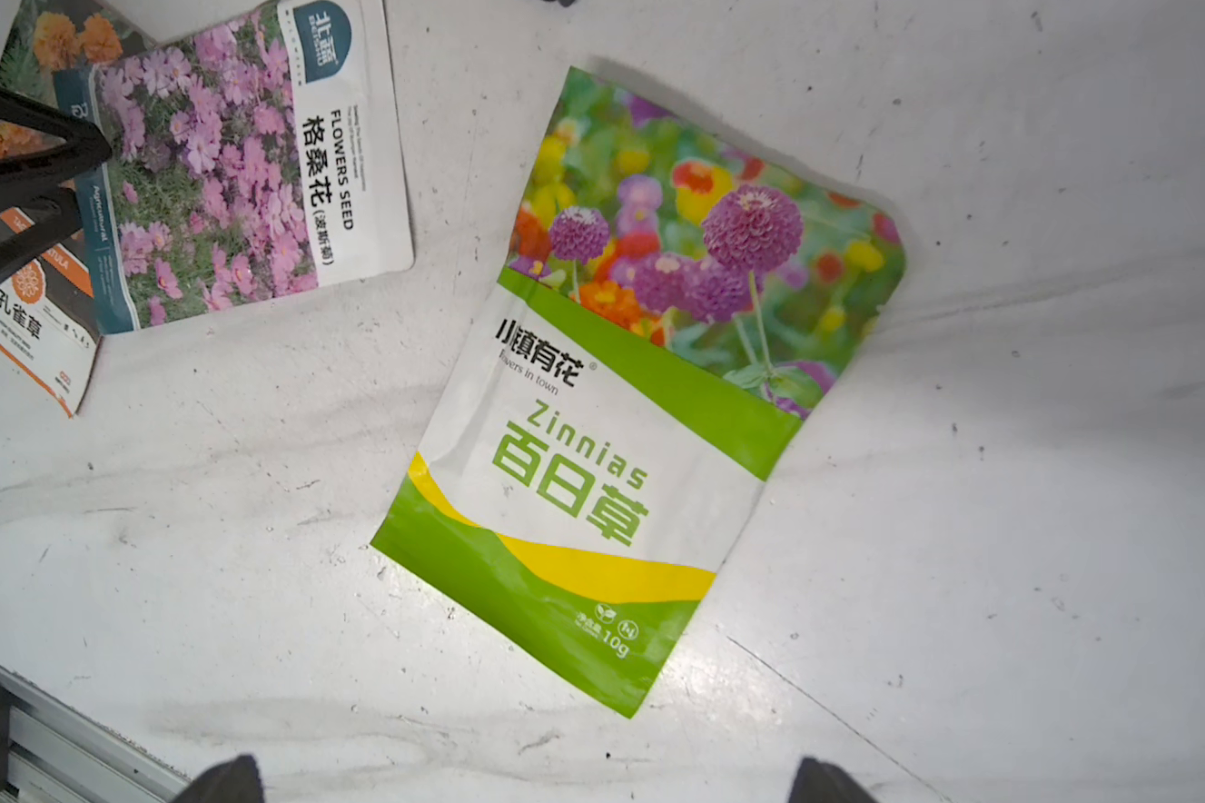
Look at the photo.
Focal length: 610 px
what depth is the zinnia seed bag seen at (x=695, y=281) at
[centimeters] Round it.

20

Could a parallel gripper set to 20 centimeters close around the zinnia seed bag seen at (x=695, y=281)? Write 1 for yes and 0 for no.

1

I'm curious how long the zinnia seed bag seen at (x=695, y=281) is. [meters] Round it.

0.18

